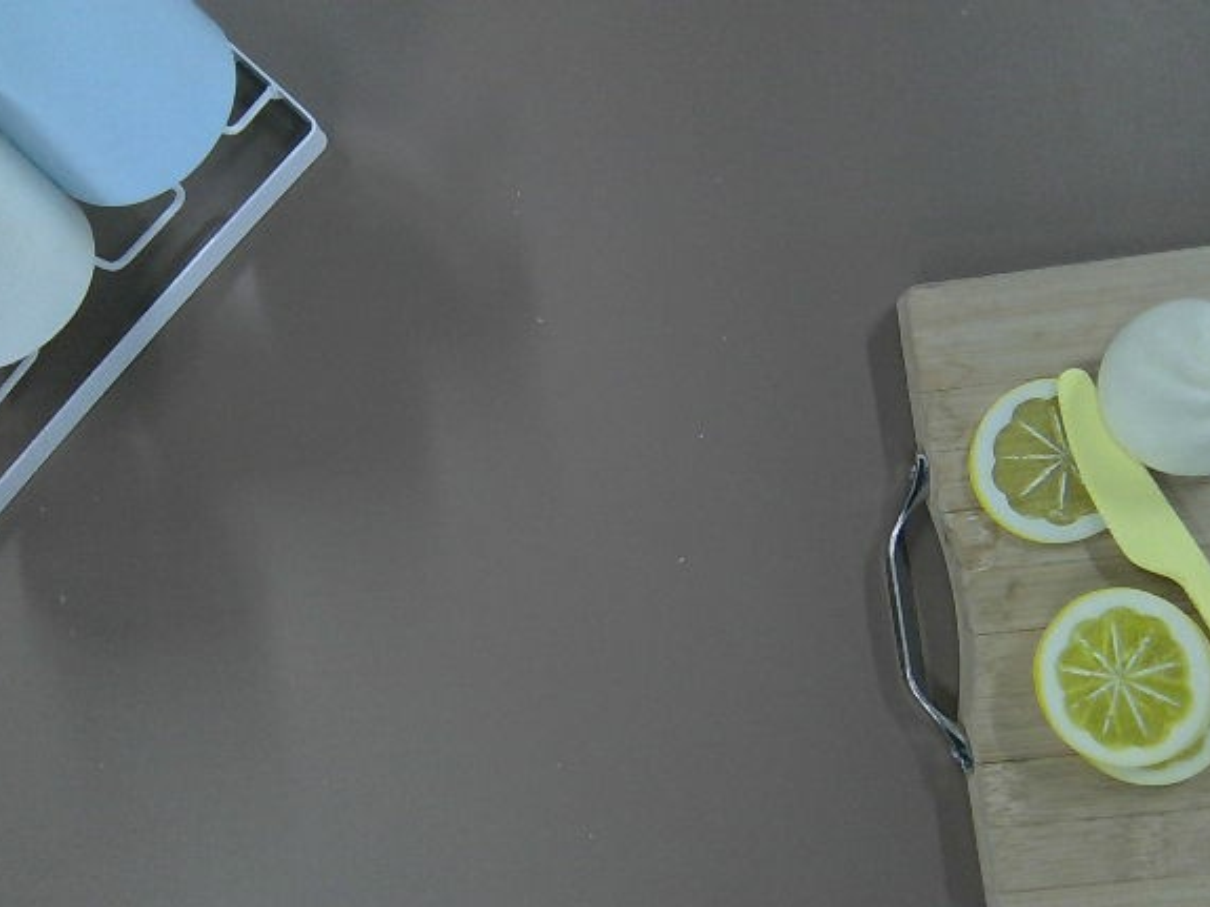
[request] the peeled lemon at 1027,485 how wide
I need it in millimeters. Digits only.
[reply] 35
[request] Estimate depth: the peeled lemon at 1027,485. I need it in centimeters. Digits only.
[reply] 34.4
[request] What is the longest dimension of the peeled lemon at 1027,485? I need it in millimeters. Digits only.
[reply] 53
